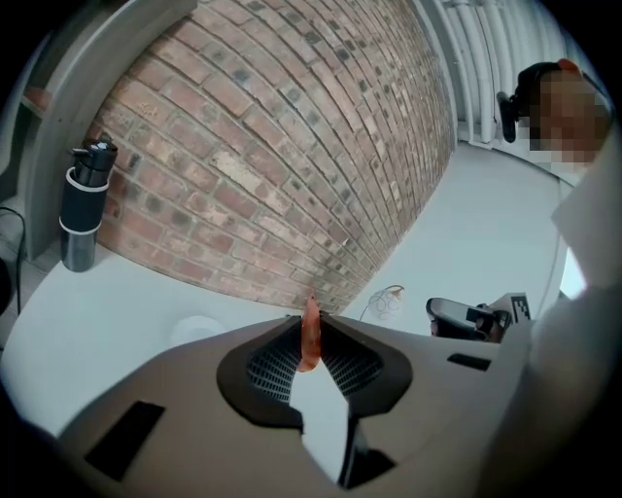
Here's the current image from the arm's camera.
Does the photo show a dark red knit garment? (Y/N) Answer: N.
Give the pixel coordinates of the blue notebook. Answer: This image doesn't seem to have a blue notebook in it.
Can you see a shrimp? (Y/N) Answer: Y.
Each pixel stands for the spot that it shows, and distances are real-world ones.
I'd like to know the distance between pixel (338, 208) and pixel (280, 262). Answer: About 0.281 m.
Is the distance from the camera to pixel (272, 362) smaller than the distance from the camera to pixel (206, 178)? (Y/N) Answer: Y.
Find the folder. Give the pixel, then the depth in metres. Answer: No folder in view, so I can't say.
